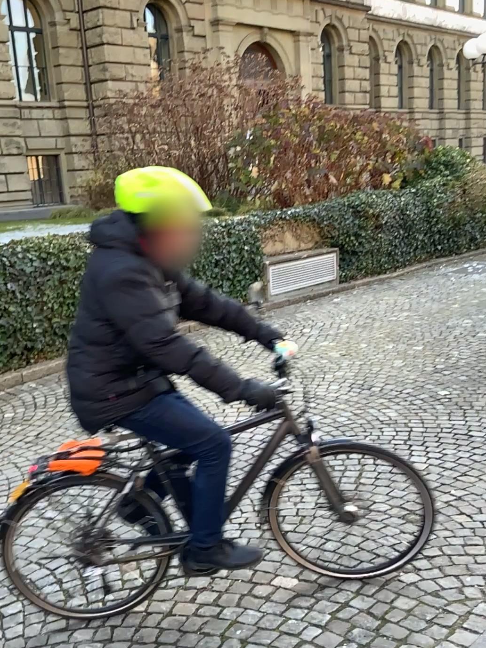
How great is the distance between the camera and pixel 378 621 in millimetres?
2856

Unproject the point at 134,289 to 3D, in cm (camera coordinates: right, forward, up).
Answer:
(-36, 250, 11)

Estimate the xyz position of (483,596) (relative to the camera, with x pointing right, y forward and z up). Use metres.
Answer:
(0.98, 3.00, -1.10)

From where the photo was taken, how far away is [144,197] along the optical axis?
2474 millimetres

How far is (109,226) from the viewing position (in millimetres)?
2536

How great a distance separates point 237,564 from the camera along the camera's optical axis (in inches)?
114

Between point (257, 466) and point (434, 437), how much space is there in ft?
7.42

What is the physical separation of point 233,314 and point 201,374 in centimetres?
57

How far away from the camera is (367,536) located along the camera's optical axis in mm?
3609

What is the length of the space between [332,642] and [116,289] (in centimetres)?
152

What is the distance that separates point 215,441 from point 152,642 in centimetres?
85

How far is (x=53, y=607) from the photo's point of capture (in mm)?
3178

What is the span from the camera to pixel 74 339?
261cm

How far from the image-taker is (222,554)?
2.91 m

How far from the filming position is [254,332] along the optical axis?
119 inches

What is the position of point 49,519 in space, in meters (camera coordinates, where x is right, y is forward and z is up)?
(-1.03, 3.93, -1.04)
